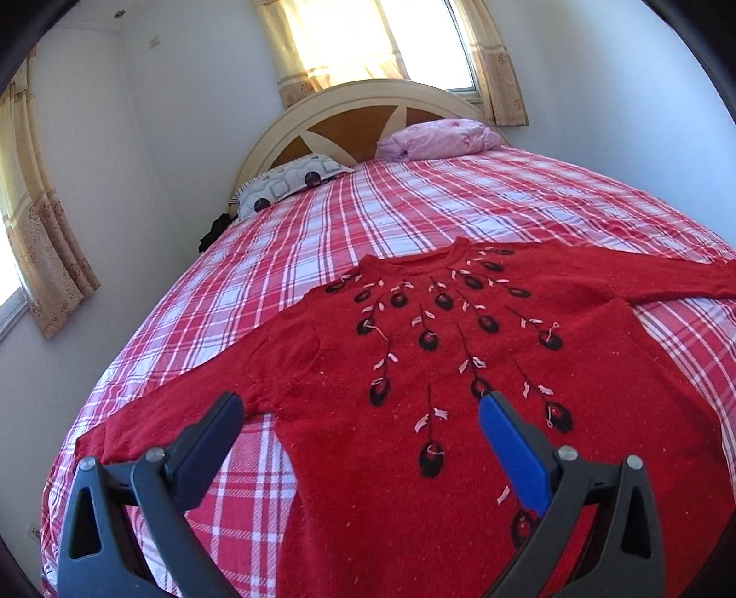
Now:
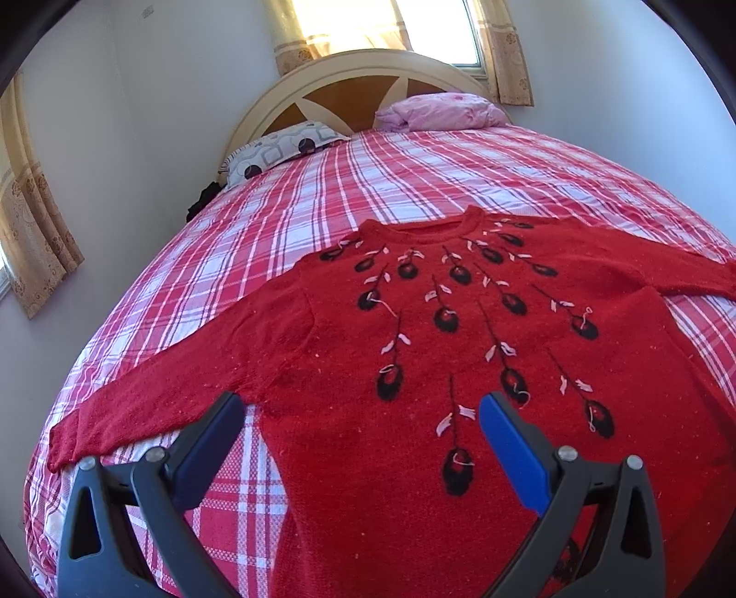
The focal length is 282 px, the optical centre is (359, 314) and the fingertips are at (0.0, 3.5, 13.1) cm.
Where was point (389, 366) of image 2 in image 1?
[379, 379]
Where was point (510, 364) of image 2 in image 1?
[480, 374]
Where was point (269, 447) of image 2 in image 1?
[283, 444]
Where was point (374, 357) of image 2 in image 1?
[368, 372]
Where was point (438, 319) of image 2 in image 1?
[422, 340]
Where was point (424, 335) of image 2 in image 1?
[410, 353]
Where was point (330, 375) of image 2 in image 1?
[332, 387]
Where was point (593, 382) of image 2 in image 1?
[554, 386]
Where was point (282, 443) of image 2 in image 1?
[293, 439]
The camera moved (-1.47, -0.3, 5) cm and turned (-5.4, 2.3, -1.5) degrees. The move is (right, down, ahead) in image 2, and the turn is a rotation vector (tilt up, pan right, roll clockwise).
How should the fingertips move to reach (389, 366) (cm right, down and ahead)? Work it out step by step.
Match in image 1: (379, 379)
Lens distortion: small
With the camera's turn undone = (379, 379) rotated by (5.4, -2.3, 1.5) degrees = (366, 352)
Shift in x = 366 − 389 = -23 px
Pixels from centre = 366 − 359 = 7 px
Depth = (focal length × move right − pixels from centre × move ahead) / shift = (282 × (-1.47) − 7 × 5) / (-23) = (-414.54 − 35) / (-23) = -449.54 / (-23) = 19.5 cm
Right of the camera = (x − centre x) × depth / focal length = (389 − 359) × 19.5 / 282 = 2.1 cm
Down from the camera = (y − centre y) × depth / focal length = (366 − 314) × 19.5 / 282 = 3.6 cm
Offset = (right, down, depth) − fingertips = (2.1, 3.6, 19.5) − (0.0, 3.5, 13.1) = (2.1, 0.1, 6.4) cm
Would closing now pinch that exact spot? no
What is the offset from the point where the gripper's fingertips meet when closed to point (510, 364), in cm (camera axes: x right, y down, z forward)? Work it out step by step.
Match in image 1: (480, 374)
Lens distortion: too large to triangulate
Estimated depth ≈ 17.5 cm
Right of the camera ≈ 10.5 cm
Down from the camera ≈ 3.5 cm
Offset = (right, down, depth) − fingertips = (10.5, 3.5, 17.5) − (0.0, 3.5, 13.1) = (10.5, 0.0, 4.4) cm
Would closing now pinch that exact spot? no
